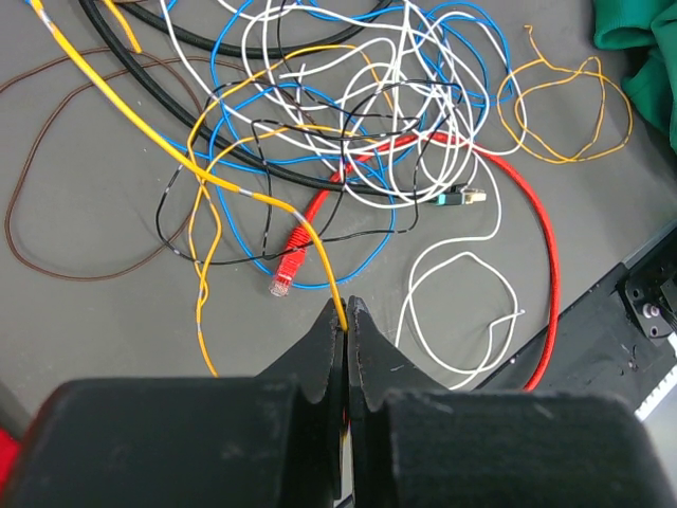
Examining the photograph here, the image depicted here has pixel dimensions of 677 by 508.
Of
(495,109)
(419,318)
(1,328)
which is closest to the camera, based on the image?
(1,328)

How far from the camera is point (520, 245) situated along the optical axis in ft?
1.095

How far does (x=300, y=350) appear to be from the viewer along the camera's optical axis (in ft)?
0.311

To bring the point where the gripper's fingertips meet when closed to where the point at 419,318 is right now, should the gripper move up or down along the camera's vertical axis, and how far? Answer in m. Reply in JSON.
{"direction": "down", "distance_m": 0.026}

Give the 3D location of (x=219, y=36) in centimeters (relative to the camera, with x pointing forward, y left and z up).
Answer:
(25.5, 7.7, 13.5)

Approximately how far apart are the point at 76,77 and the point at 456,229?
262 millimetres

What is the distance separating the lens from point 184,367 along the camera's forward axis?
9.51 inches

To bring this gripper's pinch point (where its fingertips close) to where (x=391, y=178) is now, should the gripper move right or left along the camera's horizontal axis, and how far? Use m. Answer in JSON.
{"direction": "right", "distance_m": 0.032}

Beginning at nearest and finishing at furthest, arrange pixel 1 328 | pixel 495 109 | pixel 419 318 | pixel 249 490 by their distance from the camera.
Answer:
1. pixel 249 490
2. pixel 1 328
3. pixel 419 318
4. pixel 495 109

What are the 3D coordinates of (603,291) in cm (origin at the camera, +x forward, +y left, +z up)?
(36.2, -22.9, -3.3)

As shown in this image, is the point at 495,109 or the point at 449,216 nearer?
the point at 449,216

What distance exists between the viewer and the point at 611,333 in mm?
360

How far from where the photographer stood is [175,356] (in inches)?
9.46

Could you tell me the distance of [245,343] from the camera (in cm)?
25.4

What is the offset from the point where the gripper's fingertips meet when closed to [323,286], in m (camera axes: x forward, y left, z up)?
(0.122, 0.015, -0.002)

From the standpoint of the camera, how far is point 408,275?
11.65 inches

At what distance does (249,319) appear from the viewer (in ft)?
0.840

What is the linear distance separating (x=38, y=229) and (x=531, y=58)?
381 mm

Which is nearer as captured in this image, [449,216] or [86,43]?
[86,43]

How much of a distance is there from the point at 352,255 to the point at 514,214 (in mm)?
145

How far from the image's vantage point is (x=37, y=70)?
0.223 metres

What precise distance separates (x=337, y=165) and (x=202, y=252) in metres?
0.105

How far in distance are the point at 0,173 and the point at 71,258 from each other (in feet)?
0.183

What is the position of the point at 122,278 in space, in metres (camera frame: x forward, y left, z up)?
(0.233, 0.126, -0.014)

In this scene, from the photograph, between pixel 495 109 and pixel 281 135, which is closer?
pixel 281 135

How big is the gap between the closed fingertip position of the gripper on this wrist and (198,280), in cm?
13.2

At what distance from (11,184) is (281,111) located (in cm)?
15.6
